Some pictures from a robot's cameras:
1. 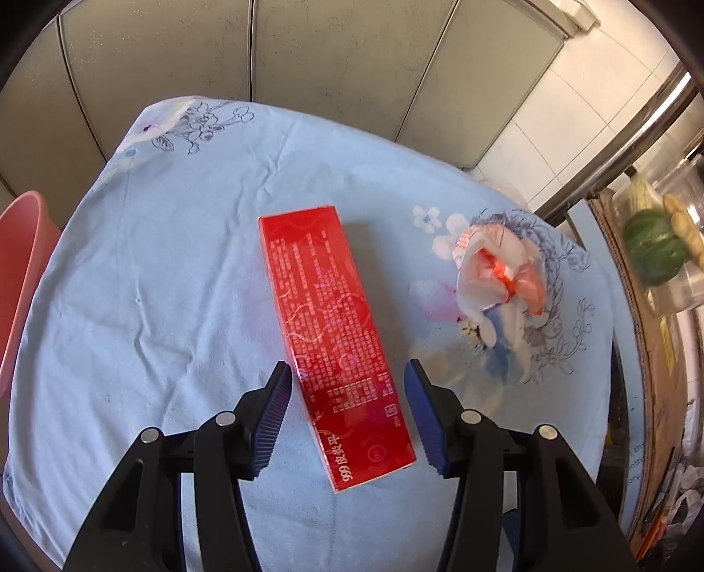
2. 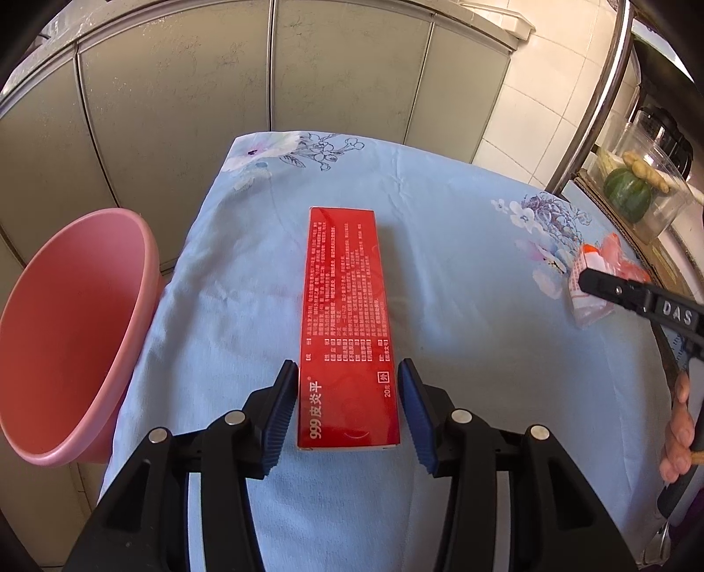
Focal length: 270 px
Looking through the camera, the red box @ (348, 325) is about 12.0 centimetres away.
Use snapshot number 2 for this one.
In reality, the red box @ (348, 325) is 3.9 centimetres wide.
